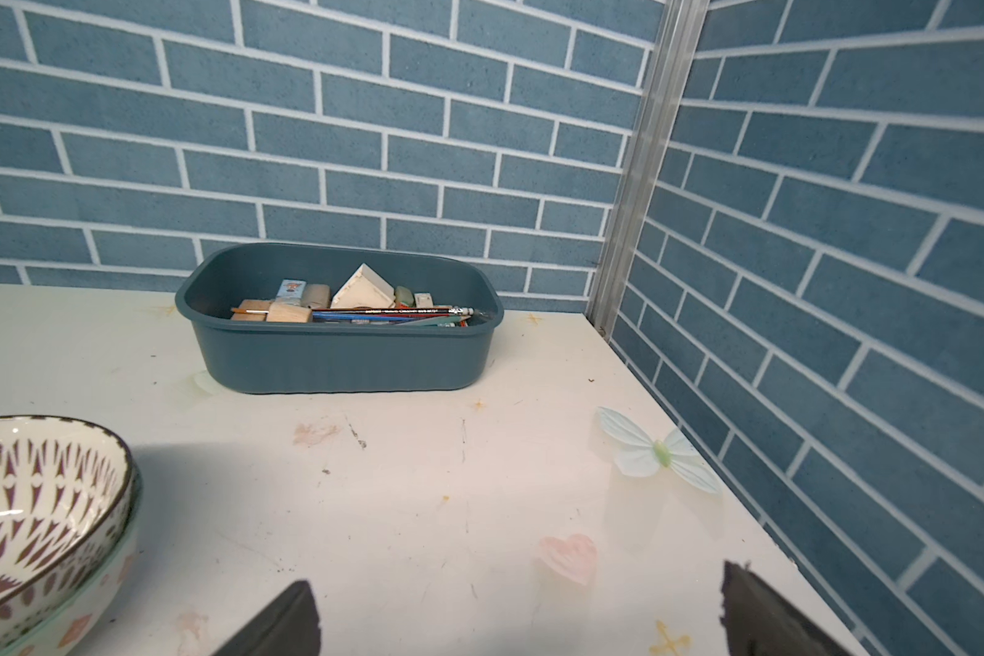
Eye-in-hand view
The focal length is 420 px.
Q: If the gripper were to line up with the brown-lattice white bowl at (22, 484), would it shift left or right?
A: Left
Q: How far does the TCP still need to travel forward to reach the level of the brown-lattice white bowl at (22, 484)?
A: Approximately 0.083 metres
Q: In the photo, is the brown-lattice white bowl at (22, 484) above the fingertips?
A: Yes
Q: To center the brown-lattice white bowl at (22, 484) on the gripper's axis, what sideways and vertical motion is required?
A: Left: 0.230 metres, down: 0.049 metres
